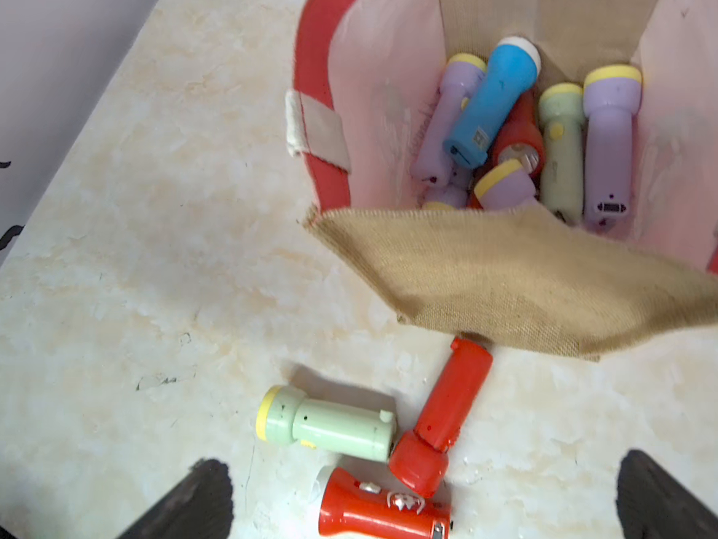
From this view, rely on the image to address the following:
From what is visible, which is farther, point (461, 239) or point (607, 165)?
point (607, 165)

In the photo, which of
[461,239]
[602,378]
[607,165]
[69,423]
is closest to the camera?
[461,239]

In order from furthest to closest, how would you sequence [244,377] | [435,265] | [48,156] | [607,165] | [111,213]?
[48,156]
[111,213]
[244,377]
[607,165]
[435,265]

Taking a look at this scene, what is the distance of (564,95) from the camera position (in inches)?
13.59

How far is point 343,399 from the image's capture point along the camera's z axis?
1.364 ft

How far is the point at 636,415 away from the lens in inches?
13.03

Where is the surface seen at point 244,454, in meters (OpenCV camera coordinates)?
(-0.107, 0.166, 0.434)

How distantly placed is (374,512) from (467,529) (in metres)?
0.08

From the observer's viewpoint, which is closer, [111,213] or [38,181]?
[111,213]

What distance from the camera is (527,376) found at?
367 millimetres

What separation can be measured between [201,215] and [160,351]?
146 millimetres

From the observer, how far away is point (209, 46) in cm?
57.9

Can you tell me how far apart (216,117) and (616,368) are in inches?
20.61

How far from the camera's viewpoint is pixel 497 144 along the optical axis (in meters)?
0.35

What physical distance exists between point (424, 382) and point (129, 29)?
0.65 metres

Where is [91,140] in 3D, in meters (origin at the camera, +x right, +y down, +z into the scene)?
(-0.343, -0.160, 0.598)

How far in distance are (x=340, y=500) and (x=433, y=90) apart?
1.159 ft

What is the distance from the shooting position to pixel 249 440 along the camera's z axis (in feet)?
1.43

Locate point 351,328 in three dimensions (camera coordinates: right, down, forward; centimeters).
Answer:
(-0.5, 5.5, 42.9)

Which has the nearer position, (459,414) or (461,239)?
(461,239)

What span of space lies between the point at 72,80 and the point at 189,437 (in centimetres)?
49.5

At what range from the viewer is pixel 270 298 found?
1.525ft

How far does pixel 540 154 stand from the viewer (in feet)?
1.10
